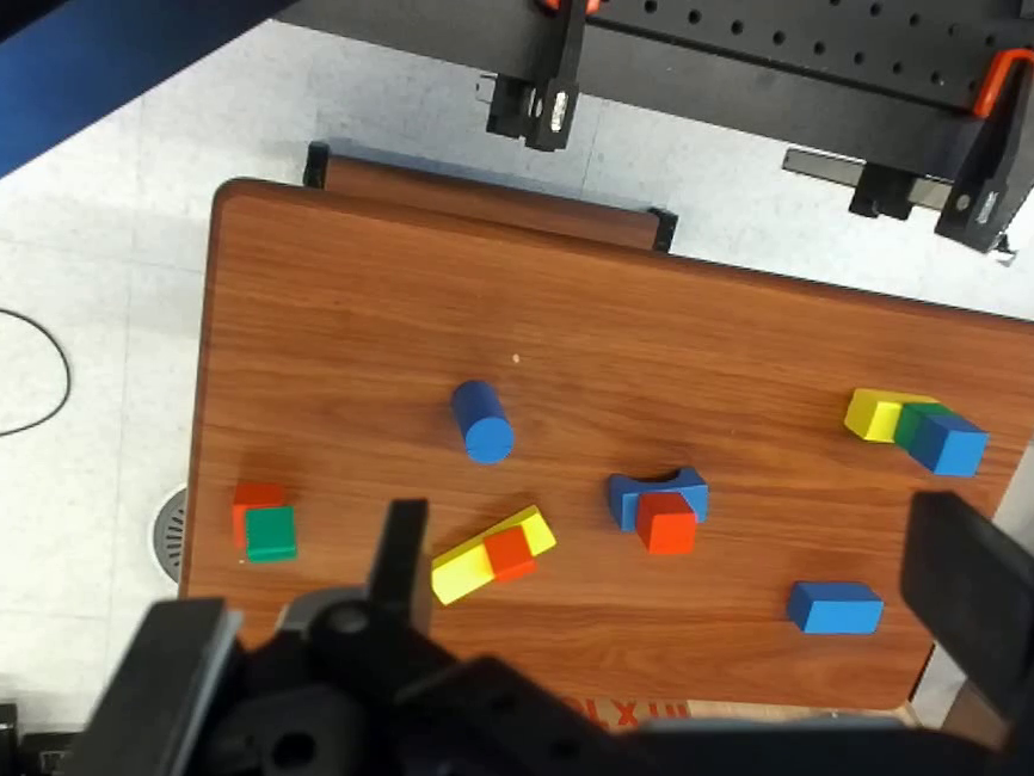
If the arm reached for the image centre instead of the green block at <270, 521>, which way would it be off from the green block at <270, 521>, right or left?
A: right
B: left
A
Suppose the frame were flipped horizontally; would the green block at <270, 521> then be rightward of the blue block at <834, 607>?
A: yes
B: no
A
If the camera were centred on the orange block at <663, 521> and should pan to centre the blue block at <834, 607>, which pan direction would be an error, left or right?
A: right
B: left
B
